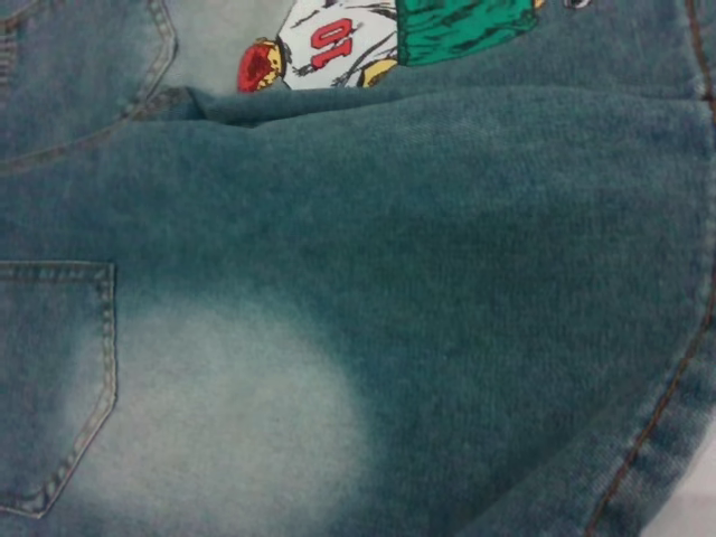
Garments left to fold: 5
1. Along the viewing direction, how far away is the hem at column 660, row 414 in centimeters?
19.1 cm
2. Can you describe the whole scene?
A blue denim garment fills most of the view, with a pale faded patch near the bottom and a stitched pocket at the left. At the top, part of a printed cartoon figure in a white and green outfit is visible. A bit of a whitish surface shows at the lower right corner.
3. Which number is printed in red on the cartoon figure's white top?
The number 10
4. The point at column 527, row 351 or the point at column 74, row 479, farther from camera?
The point at column 74, row 479
5. The point at column 94, row 339 and the point at column 450, row 143: which is further from the camera?
The point at column 94, row 339
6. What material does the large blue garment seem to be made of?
It seems to be made of denim.
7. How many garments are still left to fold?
There are 5 garments left to fold.
